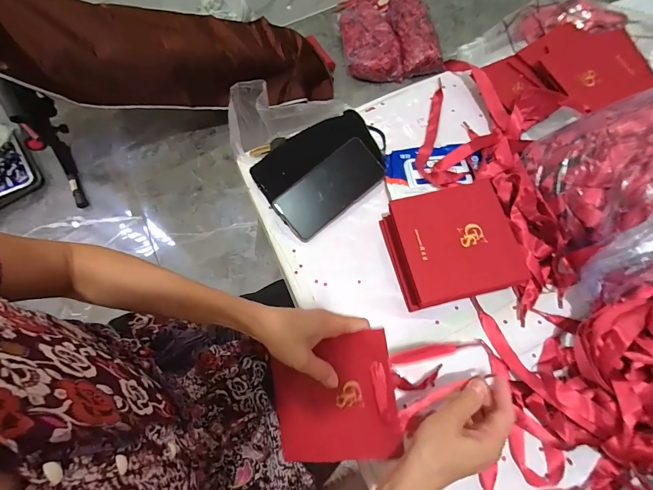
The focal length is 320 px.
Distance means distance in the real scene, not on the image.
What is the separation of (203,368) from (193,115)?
132.5cm

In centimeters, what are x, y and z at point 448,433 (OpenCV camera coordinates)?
(11.6, 17.9, 30.6)

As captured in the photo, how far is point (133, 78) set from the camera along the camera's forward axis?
3.696ft

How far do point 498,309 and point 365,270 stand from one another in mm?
186

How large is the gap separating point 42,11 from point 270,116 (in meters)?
0.986

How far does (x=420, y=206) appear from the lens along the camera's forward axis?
42.6 cm

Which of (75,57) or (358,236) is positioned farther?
(75,57)

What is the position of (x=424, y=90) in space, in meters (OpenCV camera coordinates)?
(0.172, -0.271, 0.565)

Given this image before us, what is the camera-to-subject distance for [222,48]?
1339 mm

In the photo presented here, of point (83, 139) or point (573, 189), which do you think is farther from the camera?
point (83, 139)

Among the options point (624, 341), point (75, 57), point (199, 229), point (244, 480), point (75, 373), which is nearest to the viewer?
point (75, 373)

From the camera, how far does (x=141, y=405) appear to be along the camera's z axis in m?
0.264

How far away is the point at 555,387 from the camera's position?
360 mm

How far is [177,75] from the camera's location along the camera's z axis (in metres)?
1.284

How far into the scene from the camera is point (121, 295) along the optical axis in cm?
35.0

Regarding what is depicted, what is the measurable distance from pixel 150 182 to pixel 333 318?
1.482 m

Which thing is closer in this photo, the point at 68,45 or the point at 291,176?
the point at 291,176

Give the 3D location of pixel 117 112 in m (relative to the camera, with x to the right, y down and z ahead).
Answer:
(-0.939, -0.595, 1.447)

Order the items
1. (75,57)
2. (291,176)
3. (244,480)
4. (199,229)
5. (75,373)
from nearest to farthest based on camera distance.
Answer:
(75,373), (244,480), (291,176), (75,57), (199,229)

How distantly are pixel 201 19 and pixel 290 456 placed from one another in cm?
170.4

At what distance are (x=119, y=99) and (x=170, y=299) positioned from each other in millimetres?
1089

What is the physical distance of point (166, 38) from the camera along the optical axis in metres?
1.264

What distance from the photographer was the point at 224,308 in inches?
13.31
